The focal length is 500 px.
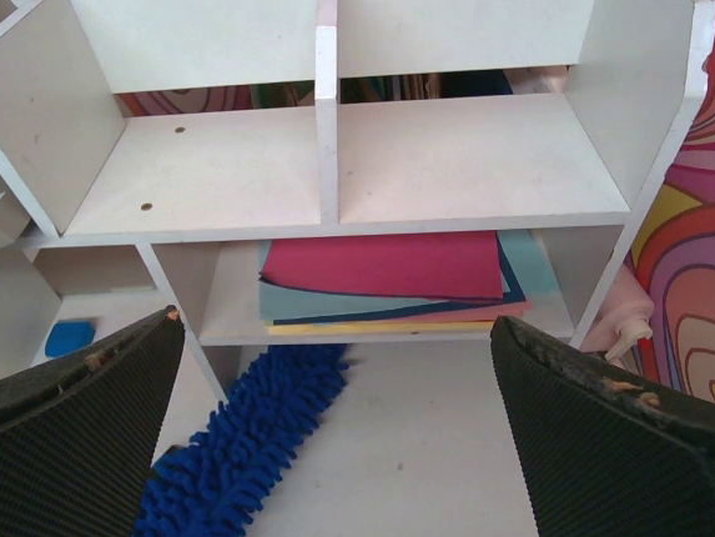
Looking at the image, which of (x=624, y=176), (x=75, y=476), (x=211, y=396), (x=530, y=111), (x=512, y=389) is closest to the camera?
(x=75, y=476)

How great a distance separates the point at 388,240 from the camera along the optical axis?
452 mm

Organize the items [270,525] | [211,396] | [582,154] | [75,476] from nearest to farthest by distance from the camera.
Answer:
[75,476] < [582,154] < [270,525] < [211,396]

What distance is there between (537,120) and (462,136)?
0.201ft

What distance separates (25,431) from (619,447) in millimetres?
96

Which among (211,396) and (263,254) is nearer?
(263,254)

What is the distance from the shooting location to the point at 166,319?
0.445 feet

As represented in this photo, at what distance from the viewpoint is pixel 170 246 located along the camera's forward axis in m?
0.360

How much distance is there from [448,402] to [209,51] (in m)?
0.383

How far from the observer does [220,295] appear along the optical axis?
44.3 centimetres

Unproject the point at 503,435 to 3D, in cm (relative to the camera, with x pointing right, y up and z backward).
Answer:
(13.8, -15.8, -47.2)

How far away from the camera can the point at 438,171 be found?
34.3 cm

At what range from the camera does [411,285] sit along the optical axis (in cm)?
41.7

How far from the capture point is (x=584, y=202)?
0.315 m

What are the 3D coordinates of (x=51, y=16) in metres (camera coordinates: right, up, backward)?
(-0.202, 0.166, -0.316)

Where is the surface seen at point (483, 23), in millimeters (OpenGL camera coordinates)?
(90, 174, -351)

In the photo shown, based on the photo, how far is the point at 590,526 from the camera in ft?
0.306

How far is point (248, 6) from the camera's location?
0.340 meters

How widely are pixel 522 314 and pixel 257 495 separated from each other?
274 millimetres

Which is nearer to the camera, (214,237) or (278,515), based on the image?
(214,237)

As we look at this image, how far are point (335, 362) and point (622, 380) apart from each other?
1.441 feet

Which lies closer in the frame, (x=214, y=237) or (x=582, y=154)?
(x=214, y=237)

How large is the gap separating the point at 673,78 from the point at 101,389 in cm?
30.1
